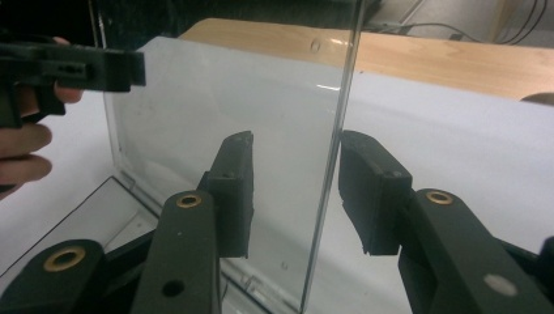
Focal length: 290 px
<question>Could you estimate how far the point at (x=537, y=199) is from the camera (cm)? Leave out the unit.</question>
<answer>16.6</answer>
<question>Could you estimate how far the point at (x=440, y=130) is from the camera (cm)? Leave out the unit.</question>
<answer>21.6</answer>
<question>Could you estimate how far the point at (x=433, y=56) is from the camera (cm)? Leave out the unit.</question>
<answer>30.2</answer>
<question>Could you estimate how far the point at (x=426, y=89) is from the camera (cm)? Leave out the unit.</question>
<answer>24.6</answer>
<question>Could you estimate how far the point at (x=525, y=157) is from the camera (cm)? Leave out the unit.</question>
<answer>18.4</answer>
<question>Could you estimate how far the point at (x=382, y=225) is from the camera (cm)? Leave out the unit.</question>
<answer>7.5</answer>
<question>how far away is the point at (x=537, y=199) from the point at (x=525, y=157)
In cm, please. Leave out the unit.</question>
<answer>3.2</answer>
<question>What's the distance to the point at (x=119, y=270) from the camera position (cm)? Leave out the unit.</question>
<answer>6.4</answer>
